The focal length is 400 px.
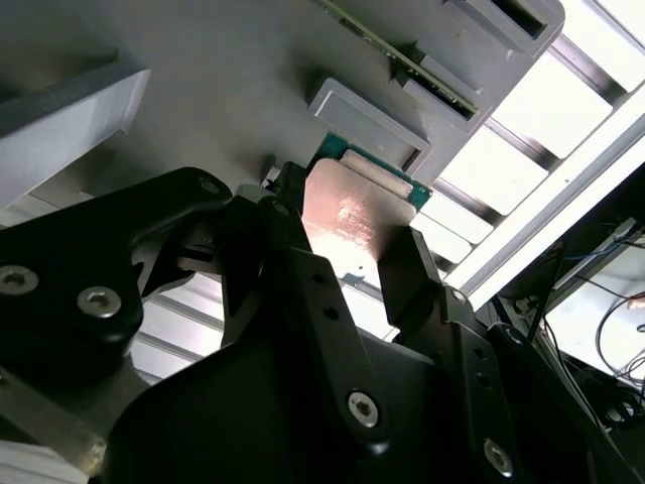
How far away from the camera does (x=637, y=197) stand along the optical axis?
0.90m

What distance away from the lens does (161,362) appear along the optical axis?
0.29 meters

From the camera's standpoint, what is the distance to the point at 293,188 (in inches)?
5.12

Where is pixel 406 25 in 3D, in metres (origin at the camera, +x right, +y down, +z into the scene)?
(0.036, -0.089, 0.165)

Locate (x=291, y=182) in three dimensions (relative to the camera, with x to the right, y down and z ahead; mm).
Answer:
(-10, -19, 133)

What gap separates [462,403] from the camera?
2.92 inches

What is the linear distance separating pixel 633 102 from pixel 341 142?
0.16 metres

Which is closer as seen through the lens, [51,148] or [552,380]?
[552,380]

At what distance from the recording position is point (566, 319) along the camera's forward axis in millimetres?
1229

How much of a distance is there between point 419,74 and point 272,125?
0.07 m

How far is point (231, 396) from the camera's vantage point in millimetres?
63

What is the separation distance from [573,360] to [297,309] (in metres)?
1.63

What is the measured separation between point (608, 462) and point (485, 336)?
3.7 centimetres

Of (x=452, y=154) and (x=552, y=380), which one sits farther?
(x=452, y=154)

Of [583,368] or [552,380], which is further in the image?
[583,368]

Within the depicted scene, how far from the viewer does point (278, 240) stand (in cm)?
9.8

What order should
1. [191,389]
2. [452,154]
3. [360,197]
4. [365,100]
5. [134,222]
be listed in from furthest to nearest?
[452,154], [365,100], [360,197], [134,222], [191,389]

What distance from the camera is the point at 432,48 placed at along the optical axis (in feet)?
0.56

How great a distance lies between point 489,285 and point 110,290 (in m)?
0.23

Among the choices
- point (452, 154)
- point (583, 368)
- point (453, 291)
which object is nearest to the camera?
point (453, 291)

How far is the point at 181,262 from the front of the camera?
0.338ft

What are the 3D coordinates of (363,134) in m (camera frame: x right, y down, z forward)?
(0.019, -0.047, 0.178)

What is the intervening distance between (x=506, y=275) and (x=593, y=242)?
95.5 centimetres
